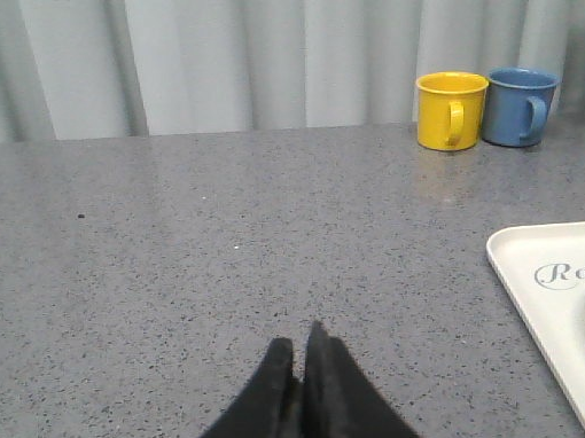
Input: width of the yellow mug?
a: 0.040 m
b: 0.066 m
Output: b
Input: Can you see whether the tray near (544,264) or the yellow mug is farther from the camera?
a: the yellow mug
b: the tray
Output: a
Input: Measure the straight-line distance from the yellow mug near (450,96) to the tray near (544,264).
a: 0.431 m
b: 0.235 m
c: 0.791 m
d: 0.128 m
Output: b
